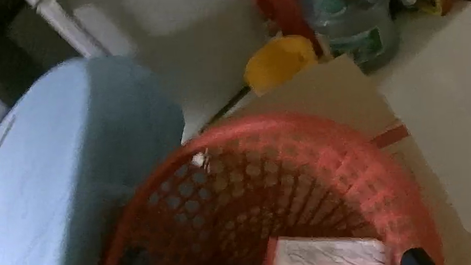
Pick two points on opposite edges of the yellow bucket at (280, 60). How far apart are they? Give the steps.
Real size ≈ 20.3 cm
Edge pixels: (245, 81), (310, 41)
Size in pixels = √((310 − 245)² + (81 − 41)²) = 76 px
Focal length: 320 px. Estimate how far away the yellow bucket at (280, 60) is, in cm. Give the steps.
Distance = focal length × real size / size in pixels = 320 × 20.3 / 76 = 85.5 cm
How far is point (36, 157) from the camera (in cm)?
30.1
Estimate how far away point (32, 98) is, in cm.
48.1
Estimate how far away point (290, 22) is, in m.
0.970
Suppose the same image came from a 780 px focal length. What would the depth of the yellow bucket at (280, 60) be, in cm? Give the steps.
Distance = focal length × real size / size in pixels = 780 × 20.3 / 76 = 208.3 cm
